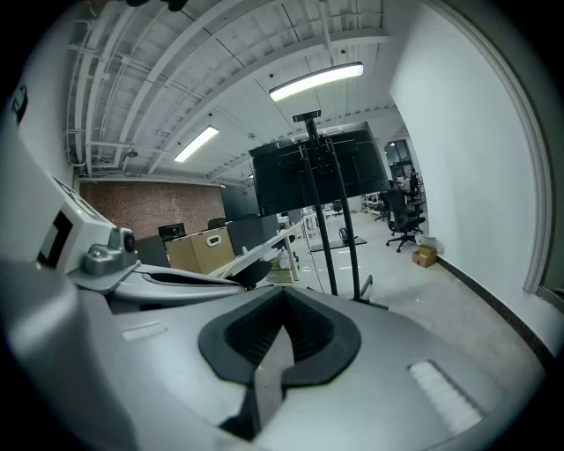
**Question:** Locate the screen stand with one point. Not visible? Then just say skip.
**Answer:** (x=322, y=231)

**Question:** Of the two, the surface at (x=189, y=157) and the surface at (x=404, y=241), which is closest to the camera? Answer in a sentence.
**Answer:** The surface at (x=404, y=241) is the nearer one.

